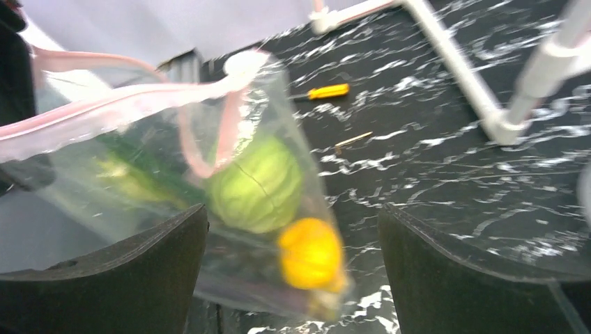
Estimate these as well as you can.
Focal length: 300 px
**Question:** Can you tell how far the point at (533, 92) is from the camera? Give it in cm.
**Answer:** I'd say 32.8 cm.

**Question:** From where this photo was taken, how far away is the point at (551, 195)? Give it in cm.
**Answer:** 38.4 cm.

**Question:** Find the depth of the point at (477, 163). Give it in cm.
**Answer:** Roughly 42.7 cm from the viewpoint.

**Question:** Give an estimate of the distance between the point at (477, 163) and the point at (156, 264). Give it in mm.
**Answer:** Roughly 451 mm.

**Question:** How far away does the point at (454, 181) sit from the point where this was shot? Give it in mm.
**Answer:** 424 mm or so.

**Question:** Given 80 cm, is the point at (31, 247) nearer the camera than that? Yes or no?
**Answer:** yes

